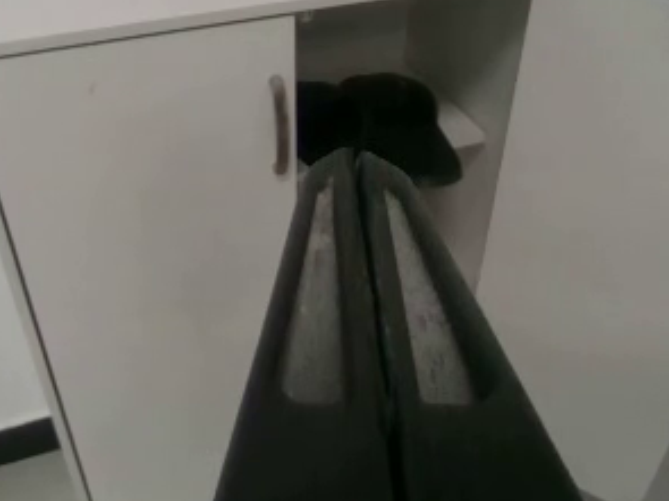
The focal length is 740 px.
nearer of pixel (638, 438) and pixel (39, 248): Pixel (39, 248).
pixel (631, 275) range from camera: 67 cm.
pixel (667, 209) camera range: 62 cm.
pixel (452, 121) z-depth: 73 cm.
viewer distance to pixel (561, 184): 65 cm.
